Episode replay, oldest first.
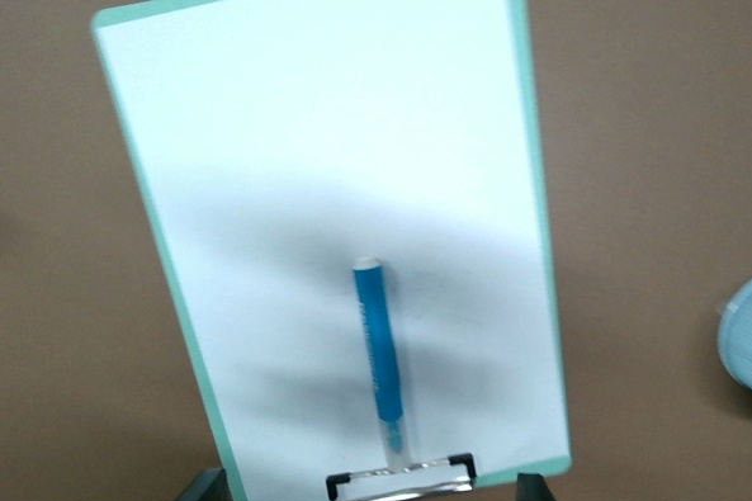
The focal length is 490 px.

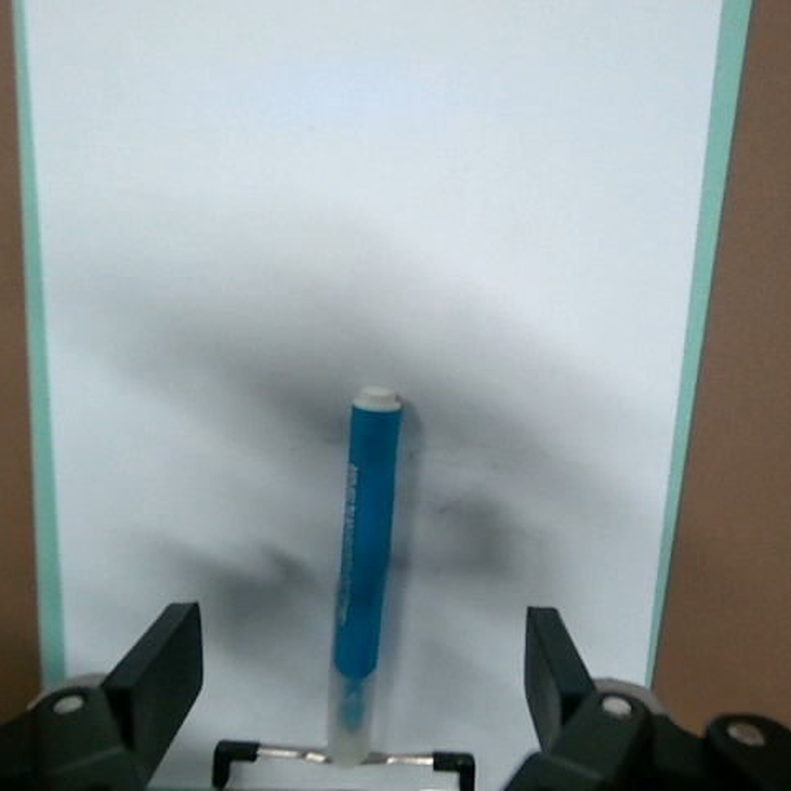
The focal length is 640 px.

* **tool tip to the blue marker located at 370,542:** 0.047 metres
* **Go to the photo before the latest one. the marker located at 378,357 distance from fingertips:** 0.126 metres
